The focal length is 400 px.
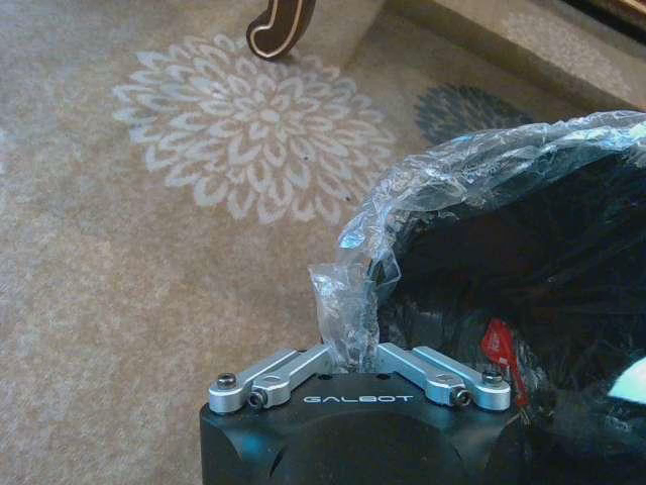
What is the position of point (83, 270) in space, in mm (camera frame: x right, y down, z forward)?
(-268, 23, 433)

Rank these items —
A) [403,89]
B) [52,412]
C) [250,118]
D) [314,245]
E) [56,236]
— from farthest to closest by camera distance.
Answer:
[403,89], [250,118], [314,245], [56,236], [52,412]

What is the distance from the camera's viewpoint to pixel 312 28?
84.8 cm

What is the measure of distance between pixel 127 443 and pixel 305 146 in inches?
18.54

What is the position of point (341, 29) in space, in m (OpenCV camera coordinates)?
(0.031, -0.488, 0.881)

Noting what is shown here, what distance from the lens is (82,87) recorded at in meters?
0.57

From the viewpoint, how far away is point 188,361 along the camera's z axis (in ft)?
1.37

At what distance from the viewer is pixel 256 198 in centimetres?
55.9

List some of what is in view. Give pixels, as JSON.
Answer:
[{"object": "liner", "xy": [345, 304]}]

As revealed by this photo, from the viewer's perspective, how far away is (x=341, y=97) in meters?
0.75

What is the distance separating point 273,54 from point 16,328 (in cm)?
59.1

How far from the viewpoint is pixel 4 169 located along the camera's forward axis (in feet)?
1.53

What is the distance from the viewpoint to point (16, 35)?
22.91 inches

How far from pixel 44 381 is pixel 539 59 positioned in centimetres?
135.0

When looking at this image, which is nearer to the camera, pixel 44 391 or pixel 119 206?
pixel 44 391

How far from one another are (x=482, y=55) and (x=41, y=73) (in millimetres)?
976

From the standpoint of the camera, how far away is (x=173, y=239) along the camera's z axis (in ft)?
1.59

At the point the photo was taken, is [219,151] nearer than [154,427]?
No
